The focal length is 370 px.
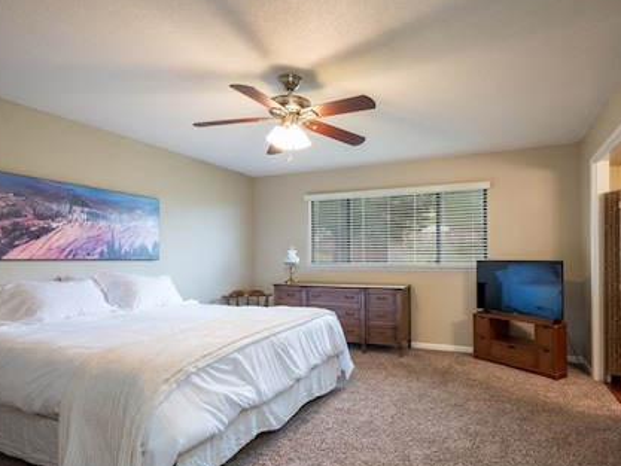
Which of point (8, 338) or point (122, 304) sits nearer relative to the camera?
point (8, 338)

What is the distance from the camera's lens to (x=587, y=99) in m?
2.84

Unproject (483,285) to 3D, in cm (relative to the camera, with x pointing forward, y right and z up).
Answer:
(406, 200, -61)

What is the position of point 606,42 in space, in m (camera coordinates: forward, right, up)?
(2.10, 1.74, 1.11)

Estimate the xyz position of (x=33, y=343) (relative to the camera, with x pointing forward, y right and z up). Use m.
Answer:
(2.19, -1.58, -0.64)

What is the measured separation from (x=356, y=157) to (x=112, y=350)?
3532 millimetres

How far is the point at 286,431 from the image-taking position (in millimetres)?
2473

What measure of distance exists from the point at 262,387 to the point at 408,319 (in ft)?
9.41

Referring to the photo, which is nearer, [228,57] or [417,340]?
[228,57]

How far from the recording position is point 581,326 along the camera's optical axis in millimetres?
3774

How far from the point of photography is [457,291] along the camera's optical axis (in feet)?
14.6

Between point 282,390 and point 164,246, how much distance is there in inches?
103

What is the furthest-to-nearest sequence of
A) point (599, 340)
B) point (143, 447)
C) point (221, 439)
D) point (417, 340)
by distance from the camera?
point (417, 340) → point (599, 340) → point (221, 439) → point (143, 447)

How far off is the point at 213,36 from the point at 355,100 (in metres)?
0.87

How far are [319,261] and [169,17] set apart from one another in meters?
3.80

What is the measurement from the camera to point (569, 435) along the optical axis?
2.20 m

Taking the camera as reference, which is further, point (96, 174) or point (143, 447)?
point (96, 174)

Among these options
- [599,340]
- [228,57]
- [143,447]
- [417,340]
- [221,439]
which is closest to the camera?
[143,447]

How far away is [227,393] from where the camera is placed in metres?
1.95

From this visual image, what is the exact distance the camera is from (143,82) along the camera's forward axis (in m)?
2.79

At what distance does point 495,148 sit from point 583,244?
144cm

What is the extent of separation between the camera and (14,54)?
2.47 metres

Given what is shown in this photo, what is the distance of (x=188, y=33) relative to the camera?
2.17 meters
